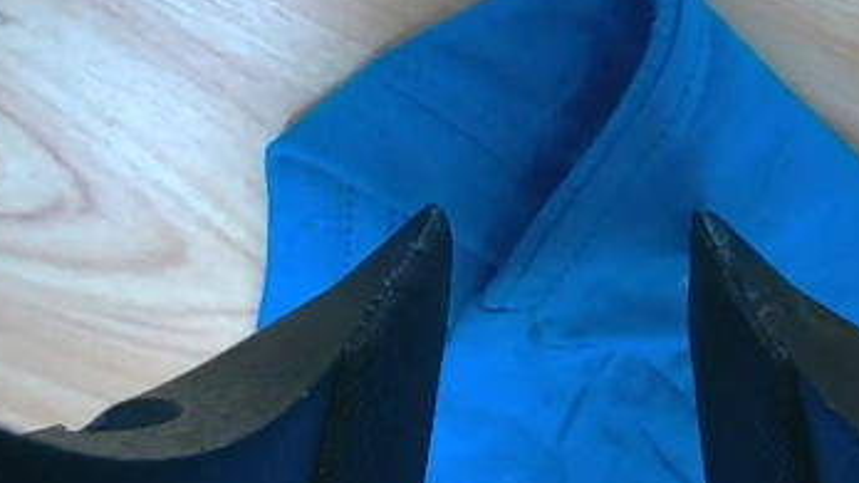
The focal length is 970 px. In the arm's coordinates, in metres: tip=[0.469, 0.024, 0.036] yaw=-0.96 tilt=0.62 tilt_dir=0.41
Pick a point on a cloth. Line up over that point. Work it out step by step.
Cloth: pixel (548, 90)
Going straight down, the gripper lands at: (566, 243)
Gap right in the image ≈ -0.001 m
Gap up in the image ≈ 0.021 m
Image right, in the arm's axes = (cos(yaw), sin(yaw)) = (cos(-0.96), sin(-0.96)) = (0.574, -0.819)
Image up, in the arm's axes = (-sin(yaw), cos(yaw)) = (0.819, 0.574)
Move = gap right * image right + gap up * image up = -0.001 * (0.574, -0.819) + 0.021 * (0.819, 0.574) = (0.017, 0.013) m
Target = tip + move = (0.469, 0.024) + (0.017, 0.013) = (0.486, 0.037) m
Distance to move = sqrt(0.017^2 + 0.013^2) = 0.021 m
Already lined up (within 0.02 m)? 0.021 >= 0.02, so no
